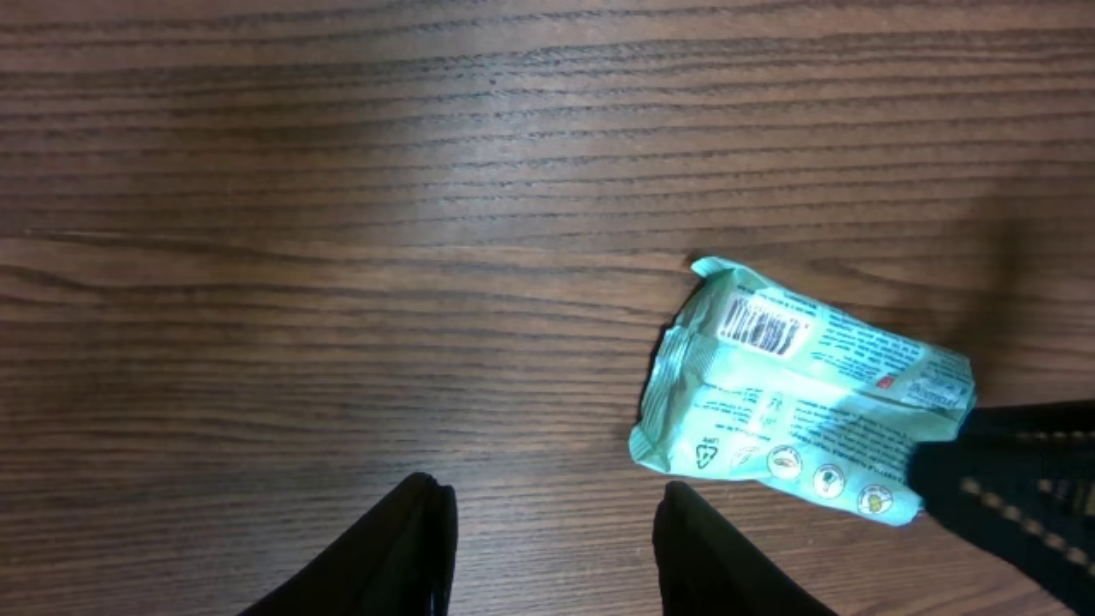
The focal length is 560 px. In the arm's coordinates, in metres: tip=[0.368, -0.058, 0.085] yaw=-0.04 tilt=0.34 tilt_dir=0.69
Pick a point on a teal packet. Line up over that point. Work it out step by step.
Teal packet: at (796, 399)
Where the gripper would land: (474, 347)
Offset right in the image ≈ 0.111 m
Offset up in the image ≈ -0.021 m
Image right, in the arm's axes = (cos(yaw), sin(yaw)) = (cos(-0.04), sin(-0.04)) = (0.999, -0.040)
Image up, in the arm's axes = (-sin(yaw), cos(yaw)) = (0.040, 0.999)
Move = offset right × image right + offset up × image up = 0.111 × (0.999, -0.040) + (-0.021) × (0.040, 0.999) = (0.110, -0.025) m
Goal = tip + move = (0.368, -0.058) + (0.110, -0.025) = (0.478, -0.083) m
Distance to move = √(0.110² + (-0.025)²) = 0.113 m
Lined up before the move (within 0.02 m)? 0.113 ≥ 0.02, so no
